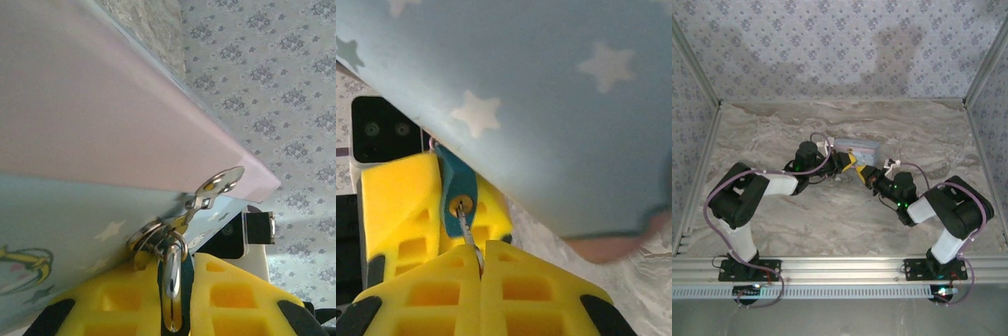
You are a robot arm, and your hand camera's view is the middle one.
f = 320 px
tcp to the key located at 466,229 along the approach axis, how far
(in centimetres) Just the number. 1.3
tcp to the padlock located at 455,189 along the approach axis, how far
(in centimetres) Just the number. 1.5
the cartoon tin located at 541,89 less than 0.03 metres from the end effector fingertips No.
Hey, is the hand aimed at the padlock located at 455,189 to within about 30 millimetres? Yes.
